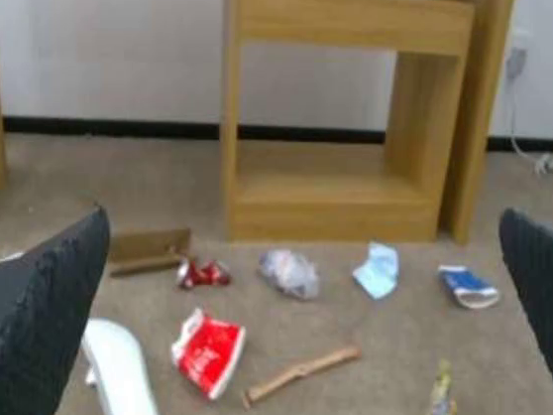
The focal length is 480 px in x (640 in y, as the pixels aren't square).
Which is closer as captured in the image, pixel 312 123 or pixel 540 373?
pixel 540 373

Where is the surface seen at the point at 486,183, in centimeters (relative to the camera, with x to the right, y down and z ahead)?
(75.9, -6.5, 174.9)

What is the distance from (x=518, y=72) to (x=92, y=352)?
6.032 ft

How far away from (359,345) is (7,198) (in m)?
1.02

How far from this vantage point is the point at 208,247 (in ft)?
4.01

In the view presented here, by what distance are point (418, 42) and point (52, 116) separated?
1281mm

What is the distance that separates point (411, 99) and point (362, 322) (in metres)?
0.63

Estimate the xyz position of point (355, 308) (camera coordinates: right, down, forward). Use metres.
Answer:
(0.175, 0.171, 1.076)

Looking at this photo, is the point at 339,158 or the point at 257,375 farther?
the point at 339,158

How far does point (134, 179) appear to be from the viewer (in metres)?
1.50

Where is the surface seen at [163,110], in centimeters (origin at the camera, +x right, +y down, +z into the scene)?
(-42.6, -26.8, 177.5)

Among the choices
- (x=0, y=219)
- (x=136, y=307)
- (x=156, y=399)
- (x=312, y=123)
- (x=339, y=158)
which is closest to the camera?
(x=156, y=399)

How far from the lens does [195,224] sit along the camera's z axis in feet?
4.29

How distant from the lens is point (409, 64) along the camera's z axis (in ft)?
4.83

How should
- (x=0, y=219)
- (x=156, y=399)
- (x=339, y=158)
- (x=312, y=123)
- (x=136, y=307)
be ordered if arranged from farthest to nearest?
1. (x=312, y=123)
2. (x=339, y=158)
3. (x=0, y=219)
4. (x=136, y=307)
5. (x=156, y=399)

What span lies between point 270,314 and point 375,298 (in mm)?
257

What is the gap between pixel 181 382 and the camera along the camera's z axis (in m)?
0.85

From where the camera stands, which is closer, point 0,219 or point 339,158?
point 0,219

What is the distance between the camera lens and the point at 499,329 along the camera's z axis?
41.88 inches

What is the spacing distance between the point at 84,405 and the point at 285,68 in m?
1.25

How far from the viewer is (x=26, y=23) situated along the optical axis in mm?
1618

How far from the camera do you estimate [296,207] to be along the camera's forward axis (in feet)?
4.09

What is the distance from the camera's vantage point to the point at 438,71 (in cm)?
130.1
